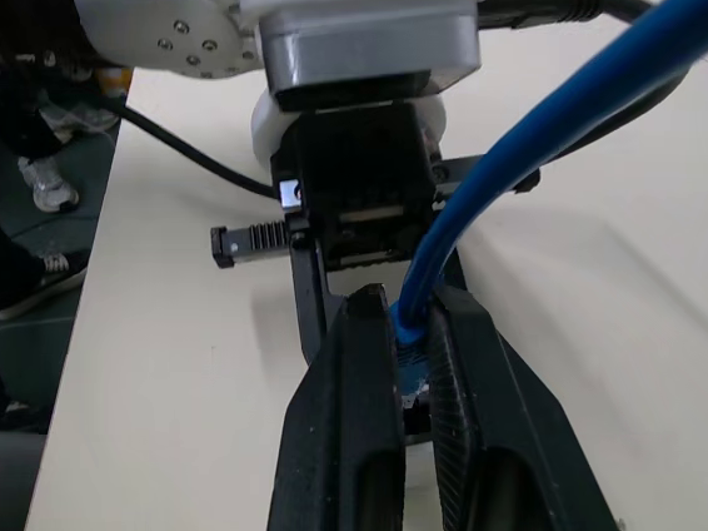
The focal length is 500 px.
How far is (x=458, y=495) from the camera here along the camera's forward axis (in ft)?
0.210

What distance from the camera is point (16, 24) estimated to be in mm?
147

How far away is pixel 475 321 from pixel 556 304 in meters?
0.129

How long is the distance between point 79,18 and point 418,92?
112 mm

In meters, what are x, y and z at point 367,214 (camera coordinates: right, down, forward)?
(0.003, -0.013, 0.131)

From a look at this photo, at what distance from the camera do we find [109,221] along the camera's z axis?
22.6 centimetres

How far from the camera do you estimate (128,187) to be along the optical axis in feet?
0.785

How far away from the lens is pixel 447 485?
2.77 inches

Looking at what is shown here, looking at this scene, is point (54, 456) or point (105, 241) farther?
point (105, 241)

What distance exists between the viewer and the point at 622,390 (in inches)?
6.52

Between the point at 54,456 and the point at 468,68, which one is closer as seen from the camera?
the point at 468,68

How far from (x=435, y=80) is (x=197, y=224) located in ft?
0.512

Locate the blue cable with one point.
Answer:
[561, 104]

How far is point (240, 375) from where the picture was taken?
0.171 meters

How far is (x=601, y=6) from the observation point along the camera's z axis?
4.09 inches

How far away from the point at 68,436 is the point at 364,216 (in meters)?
0.123

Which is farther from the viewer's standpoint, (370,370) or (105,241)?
(105,241)

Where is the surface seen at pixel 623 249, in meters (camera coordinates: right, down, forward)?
(0.113, -0.007, 0.206)
